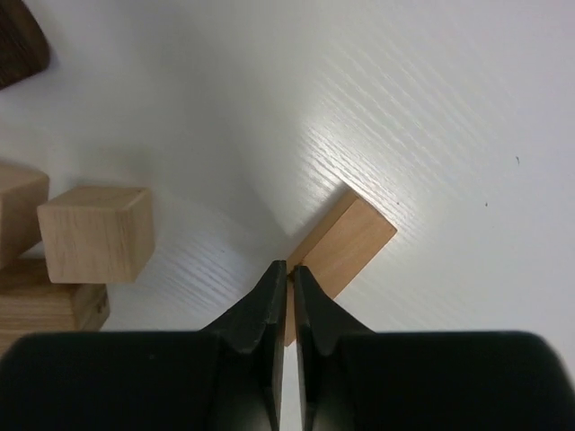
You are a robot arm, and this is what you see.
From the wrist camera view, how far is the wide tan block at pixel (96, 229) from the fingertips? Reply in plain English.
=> Measured at the fingertips, my distance to the wide tan block at pixel (96, 229) is 0.074 metres.
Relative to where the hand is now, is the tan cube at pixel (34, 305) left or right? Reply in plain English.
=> Measured against the claw, the tan cube at pixel (34, 305) lies left.
